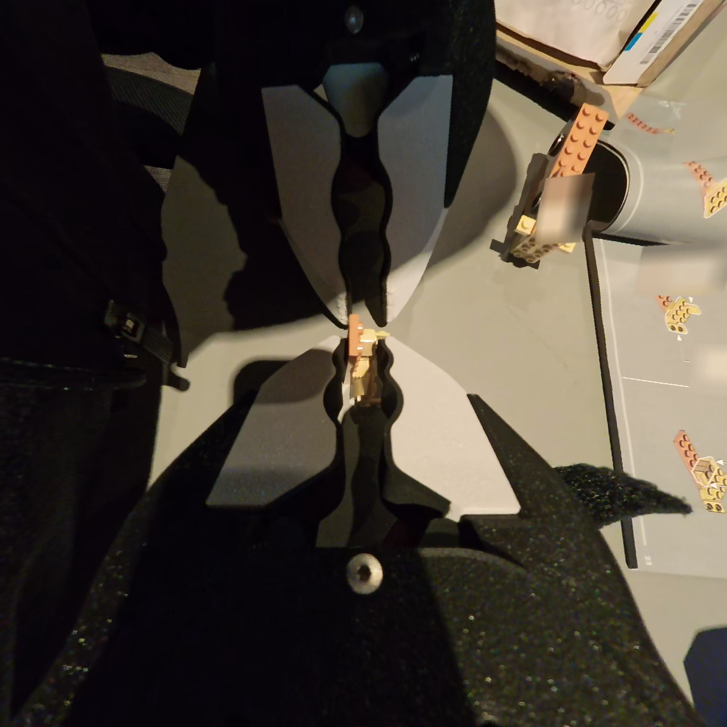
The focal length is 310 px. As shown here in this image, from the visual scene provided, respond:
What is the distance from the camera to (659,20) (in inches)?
7.94

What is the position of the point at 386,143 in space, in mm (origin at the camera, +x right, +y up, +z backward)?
(8, 81, -112)

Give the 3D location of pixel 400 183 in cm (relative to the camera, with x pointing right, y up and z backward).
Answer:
(1.4, 7.0, -11.9)

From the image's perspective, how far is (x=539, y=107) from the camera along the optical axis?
0.229 metres

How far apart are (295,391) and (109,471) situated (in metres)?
0.104

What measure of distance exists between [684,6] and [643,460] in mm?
290

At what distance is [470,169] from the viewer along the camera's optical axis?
205 mm

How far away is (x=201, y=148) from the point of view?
0.186 meters

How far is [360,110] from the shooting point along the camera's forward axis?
122 millimetres

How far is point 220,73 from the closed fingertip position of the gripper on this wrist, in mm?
109

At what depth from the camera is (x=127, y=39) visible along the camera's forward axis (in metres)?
0.171

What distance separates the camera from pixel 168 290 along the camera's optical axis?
0.159 meters

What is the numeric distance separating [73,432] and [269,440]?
0.310 feet

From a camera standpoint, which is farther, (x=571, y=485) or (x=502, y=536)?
(x=571, y=485)

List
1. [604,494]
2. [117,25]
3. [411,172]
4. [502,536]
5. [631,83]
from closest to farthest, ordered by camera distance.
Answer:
[502,536], [604,494], [411,172], [117,25], [631,83]

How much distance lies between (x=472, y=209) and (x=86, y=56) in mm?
198

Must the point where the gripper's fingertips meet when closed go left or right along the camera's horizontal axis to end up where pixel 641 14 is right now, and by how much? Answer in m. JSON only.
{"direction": "right", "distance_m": 0.193}

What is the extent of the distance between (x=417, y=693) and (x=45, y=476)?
13.5cm

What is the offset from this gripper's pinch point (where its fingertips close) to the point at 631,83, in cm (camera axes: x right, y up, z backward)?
(21.1, 21.1, -9.7)

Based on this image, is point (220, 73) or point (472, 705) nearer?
point (472, 705)

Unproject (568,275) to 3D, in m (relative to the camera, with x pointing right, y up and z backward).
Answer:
(0.127, 0.055, -0.189)

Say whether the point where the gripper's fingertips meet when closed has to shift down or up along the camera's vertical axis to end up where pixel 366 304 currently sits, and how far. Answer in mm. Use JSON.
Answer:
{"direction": "up", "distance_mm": 23}

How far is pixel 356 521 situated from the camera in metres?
0.138

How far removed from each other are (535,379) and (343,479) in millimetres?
135

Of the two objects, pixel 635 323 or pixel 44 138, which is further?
pixel 635 323

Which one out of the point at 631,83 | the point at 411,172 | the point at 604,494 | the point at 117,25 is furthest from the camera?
the point at 631,83

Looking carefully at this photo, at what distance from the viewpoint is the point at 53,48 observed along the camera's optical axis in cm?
10.8
